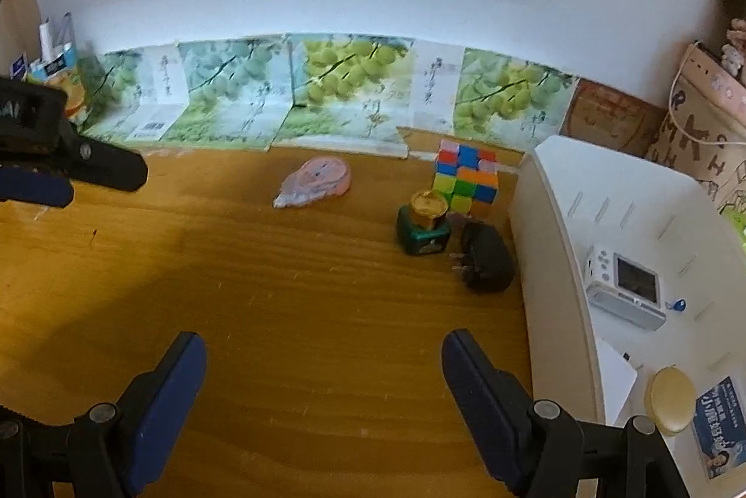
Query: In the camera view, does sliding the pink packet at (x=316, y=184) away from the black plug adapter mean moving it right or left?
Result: left
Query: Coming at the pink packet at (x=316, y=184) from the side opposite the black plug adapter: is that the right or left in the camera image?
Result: left
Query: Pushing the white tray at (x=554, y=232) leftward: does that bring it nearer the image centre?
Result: yes
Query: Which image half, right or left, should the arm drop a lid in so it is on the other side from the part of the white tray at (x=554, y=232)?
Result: left
